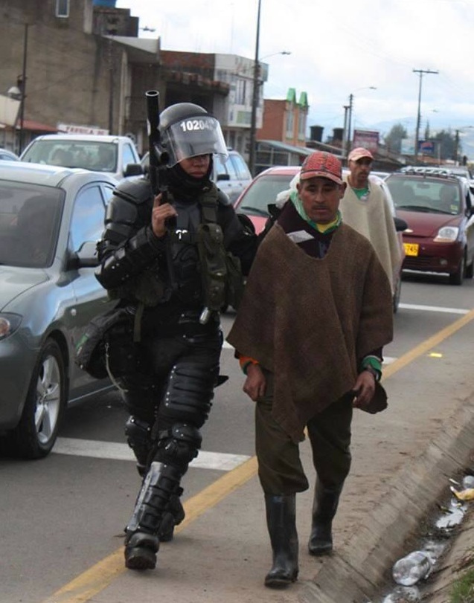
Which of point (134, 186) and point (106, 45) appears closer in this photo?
point (134, 186)

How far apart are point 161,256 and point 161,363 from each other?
1.50 feet

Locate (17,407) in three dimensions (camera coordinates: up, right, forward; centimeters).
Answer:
(-59, -121, 790)

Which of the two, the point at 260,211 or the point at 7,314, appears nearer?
the point at 7,314

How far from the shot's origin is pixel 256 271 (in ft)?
18.9

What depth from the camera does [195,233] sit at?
5914 millimetres

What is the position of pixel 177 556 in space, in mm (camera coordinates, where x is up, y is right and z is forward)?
(-1097, -256, 6141)

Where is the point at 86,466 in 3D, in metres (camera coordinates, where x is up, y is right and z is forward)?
(-0.95, -0.86, 8.18)

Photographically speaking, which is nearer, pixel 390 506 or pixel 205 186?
pixel 205 186

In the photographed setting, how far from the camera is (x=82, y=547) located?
6359mm

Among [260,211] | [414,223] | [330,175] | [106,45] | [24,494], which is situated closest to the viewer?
[330,175]

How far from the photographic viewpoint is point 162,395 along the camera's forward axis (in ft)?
19.7

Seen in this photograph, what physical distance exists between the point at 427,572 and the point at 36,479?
7.39ft

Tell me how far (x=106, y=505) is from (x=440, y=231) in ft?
52.1

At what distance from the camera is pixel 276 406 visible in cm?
567

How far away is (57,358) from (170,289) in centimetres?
268

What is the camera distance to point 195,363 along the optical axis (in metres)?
5.98

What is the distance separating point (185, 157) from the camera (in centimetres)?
591

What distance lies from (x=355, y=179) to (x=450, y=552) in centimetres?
471

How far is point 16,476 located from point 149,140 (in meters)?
2.59

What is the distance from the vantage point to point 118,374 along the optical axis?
610 centimetres

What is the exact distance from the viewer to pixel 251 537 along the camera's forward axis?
6586 mm

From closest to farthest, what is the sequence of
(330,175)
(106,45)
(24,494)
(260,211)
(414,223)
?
(330,175) < (24,494) < (260,211) < (414,223) < (106,45)
